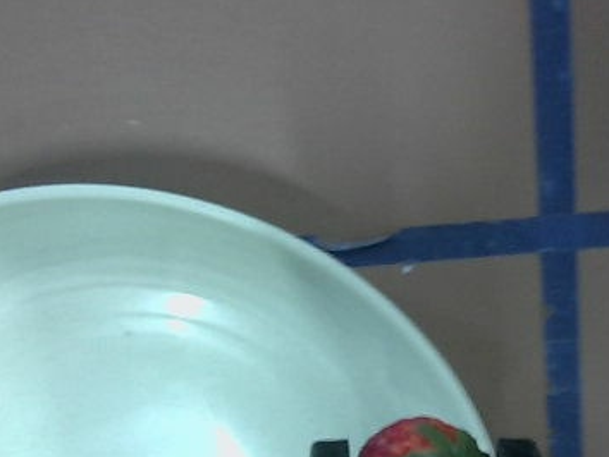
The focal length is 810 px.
Estimate the distance between the camera and the spot at (324, 274). Answer in a sentence.
=> From the viewpoint of this photo, the spot at (324, 274) is 18.8 cm away.
Estimate how far from the lens the spot at (198, 229) is. Answer in a sentence.
=> From where the picture was taken, the spot at (198, 229) is about 19.4 cm away.
Distance of the spot at (272, 207) from the lens? Answer in a sentence.
=> The range from the camera to the spot at (272, 207) is 21.1 cm.
